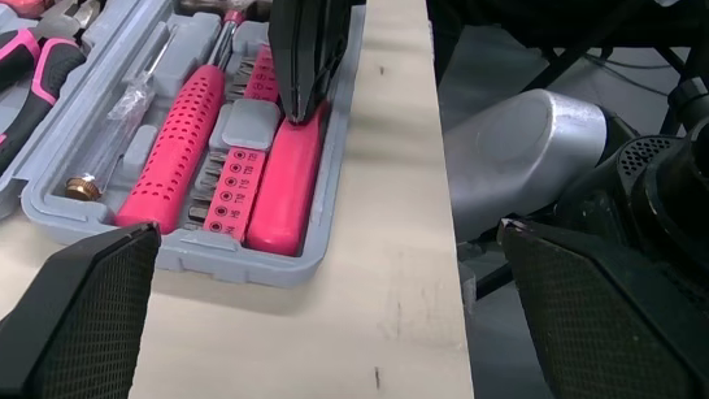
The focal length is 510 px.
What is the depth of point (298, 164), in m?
0.212
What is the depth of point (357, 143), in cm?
25.5
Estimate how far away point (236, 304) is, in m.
0.198
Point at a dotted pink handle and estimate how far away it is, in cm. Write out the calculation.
Pixel: (156, 198)
Endpoints: (156, 140), (198, 161)
Size in the image = √((198 - 156)² + (161 - 140)²) = 47 px
Real size ≈ 2.0 cm
Depth = focal length · real size / size in the image = 510 · 2.0 / 47 = 21.7 cm
